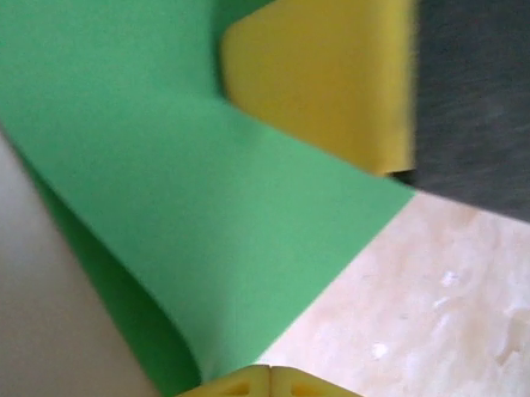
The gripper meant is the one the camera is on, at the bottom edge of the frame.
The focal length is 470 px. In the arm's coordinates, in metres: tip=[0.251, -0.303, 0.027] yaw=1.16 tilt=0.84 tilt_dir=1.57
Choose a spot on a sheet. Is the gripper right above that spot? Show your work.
Sheet: at (153, 142)
Going straight down, the gripper lands at: (222, 367)
Error right in the picture: about -0.017 m
Error up in the picture: about 0.048 m
Picture right, in the arm's axes = (cos(yaw), sin(yaw)) = (cos(1.16), sin(1.16)) = (0.399, 0.917)
Picture up, in the arm's axes = (-sin(yaw), cos(yaw)) = (-0.917, 0.399)
Move = error right * picture right + error up * picture up = -0.017 * (0.399, 0.917) + 0.048 * (-0.917, 0.399) = (-0.051, 0.004) m
New position = tip + move = (0.251, -0.303) + (-0.051, 0.004) = (0.200, -0.299) m
Length of the move = sqrt((-0.051)^2 + 0.004^2) = 0.051 m
Lined up (within 0.02 m)? 0.051 >= 0.02, so no
